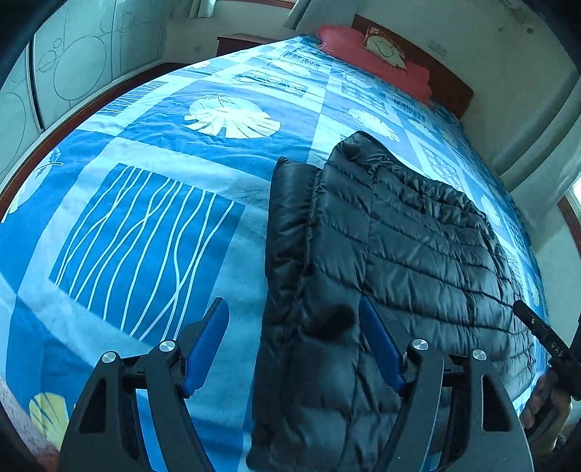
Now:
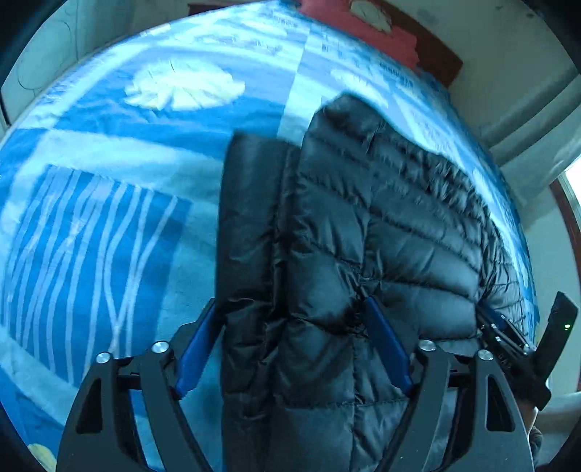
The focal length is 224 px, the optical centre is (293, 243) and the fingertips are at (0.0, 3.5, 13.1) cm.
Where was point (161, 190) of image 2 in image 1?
[222, 195]
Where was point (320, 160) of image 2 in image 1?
[335, 180]
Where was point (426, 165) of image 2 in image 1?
[421, 189]
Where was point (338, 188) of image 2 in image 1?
[349, 198]
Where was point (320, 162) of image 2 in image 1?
[337, 180]
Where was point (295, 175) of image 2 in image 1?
[319, 189]
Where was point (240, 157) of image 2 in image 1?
[281, 175]
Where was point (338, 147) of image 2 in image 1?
[348, 173]
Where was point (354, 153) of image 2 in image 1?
[360, 177]
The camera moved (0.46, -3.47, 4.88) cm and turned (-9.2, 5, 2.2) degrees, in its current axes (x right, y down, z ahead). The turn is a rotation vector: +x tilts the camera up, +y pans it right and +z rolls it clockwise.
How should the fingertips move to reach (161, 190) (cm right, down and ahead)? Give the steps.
In image 1: (222, 195)
Lens distortion: too large to triangulate
Depth ≈ 12.3 cm
Right of the camera ≈ -8.5 cm
Down from the camera ≈ -3.4 cm
From the fingertips = (right, down, depth) - fingertips = (-8.5, -3.4, 12.3) - (0.0, 3.5, 13.1) = (-8.5, -6.9, -0.8) cm
Between the fingers? no
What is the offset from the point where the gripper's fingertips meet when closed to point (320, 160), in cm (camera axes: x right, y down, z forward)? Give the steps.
In image 1: (335, 180)
Lens distortion: small
Corrected for the turn = (335, 180) rotated by (9.2, -5, -2.2) degrees = (314, 139)
Parallax in y = 139 - 160 = -21 px
Pixels from centre = 139 - 243 = -104 px
Depth = (focal length × move down - pixels from centre × move ahead) / parallax = (224 × (-3.47) - (-104) × 4.88) / (-21) = (-777.28 - (-507.52)) / (-21) = -269.76 / (-21) = 12.8 cm
Right of the camera ≈ 1.6 cm
Down from the camera ≈ -5.0 cm
From the fingertips = (right, down, depth) - fingertips = (1.6, -5.0, 12.8) - (0.0, 3.5, 13.1) = (1.6, -8.5, -0.3) cm
Between the fingers? no
